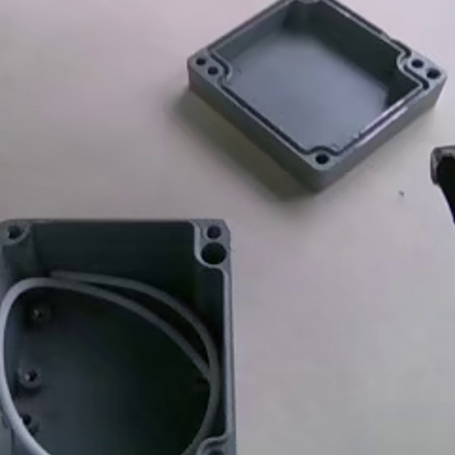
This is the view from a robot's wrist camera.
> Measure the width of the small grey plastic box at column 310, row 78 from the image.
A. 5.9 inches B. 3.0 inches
B. 3.0 inches
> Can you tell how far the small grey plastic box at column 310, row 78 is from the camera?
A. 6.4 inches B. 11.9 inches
B. 11.9 inches
